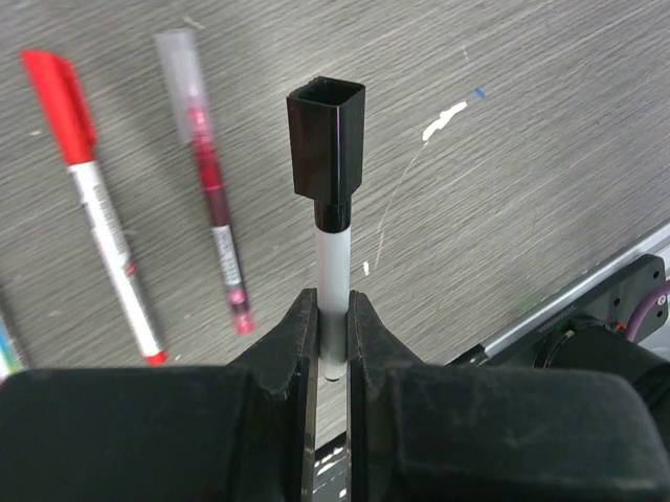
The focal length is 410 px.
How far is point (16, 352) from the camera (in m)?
0.18
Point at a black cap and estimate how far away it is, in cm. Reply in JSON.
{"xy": [327, 109], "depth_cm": 7.7}
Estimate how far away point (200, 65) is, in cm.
17.4
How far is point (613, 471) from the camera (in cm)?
3.0
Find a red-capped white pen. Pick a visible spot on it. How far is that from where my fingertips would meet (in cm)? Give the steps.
Where the fingertips would meet: pixel (329, 299), depth ≈ 14.9 cm
Red-capped white pen: pixel (52, 73), depth ≈ 15.1 cm
Forward = object depth − fingertip depth = 15.1 − 14.9 = 0.2 cm
Right of the fingertips ≈ -10.3 cm
Down from the fingertips ≈ -8.4 cm
Total distance = √(forward² + right² + down²) = √(0.2² + (-10.3)² + (-8.4)²) = 13.3 cm
